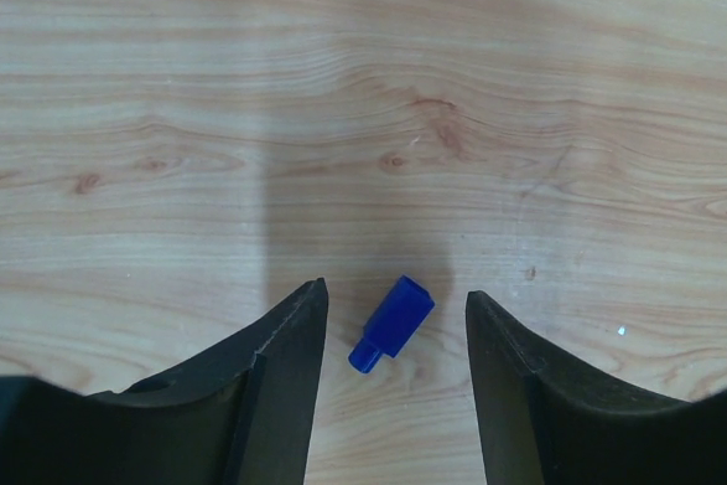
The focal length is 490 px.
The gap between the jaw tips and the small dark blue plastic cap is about 0.01 m.
